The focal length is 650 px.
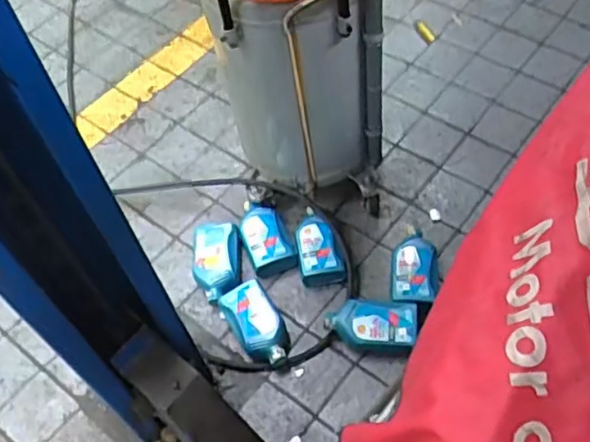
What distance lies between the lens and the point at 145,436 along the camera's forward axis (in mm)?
1358

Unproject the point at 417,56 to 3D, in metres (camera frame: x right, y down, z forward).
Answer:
(0.316, -0.423, 1.663)

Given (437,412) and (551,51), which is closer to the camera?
(437,412)

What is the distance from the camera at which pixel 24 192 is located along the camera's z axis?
895 millimetres

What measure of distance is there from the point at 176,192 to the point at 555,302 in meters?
1.259

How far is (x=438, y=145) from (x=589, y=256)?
1.076m

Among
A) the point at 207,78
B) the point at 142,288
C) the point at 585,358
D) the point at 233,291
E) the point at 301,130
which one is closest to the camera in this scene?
the point at 585,358

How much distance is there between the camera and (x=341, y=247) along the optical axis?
1.518 meters

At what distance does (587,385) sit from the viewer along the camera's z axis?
1.776 ft

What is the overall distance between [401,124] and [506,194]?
98.4 cm

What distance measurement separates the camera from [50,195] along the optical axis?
89.6 cm

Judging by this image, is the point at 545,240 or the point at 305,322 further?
the point at 305,322

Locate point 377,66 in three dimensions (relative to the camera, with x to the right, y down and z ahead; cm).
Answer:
(16.2, -30.3, 127.1)

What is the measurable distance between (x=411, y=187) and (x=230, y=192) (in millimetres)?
457

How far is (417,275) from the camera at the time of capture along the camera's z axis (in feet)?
4.763

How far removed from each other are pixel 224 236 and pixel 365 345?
42.1 cm

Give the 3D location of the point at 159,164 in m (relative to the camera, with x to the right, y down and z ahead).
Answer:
(-0.352, -0.148, 1.711)

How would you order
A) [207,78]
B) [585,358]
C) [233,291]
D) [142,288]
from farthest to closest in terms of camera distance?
[207,78], [233,291], [142,288], [585,358]

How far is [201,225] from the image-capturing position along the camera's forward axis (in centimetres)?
160.2

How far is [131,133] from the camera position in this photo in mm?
1764

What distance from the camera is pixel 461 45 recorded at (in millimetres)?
1646

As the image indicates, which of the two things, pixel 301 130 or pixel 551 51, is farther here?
pixel 551 51

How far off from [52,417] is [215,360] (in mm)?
374
